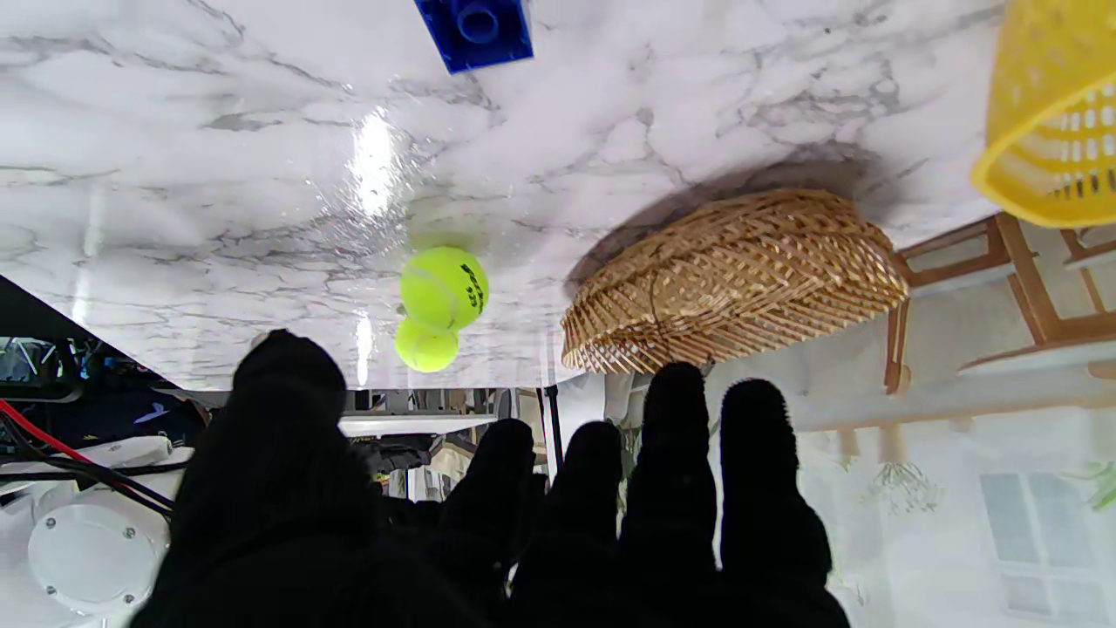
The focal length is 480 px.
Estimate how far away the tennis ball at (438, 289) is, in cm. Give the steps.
Actual span: about 6.3 cm
Edge pixels: (400, 289), (487, 289)
Span in pixels = 487 - 400 = 87 px
Depth = focal length * actual span / span in pixels = 480 * 6.3 / 87 = 34.8 cm
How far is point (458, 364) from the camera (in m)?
0.803
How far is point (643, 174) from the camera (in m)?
0.287
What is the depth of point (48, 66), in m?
0.180
